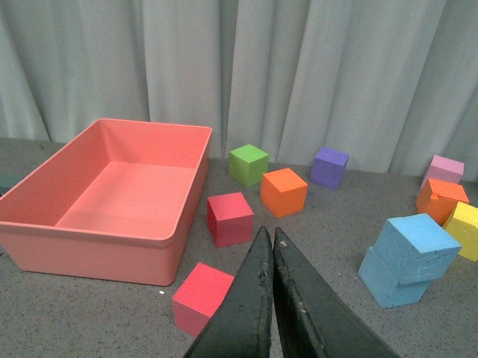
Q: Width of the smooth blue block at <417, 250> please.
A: Approx. 9.4 cm
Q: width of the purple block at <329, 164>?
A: Approx. 6.3 cm
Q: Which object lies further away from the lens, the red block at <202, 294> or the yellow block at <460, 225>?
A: The yellow block
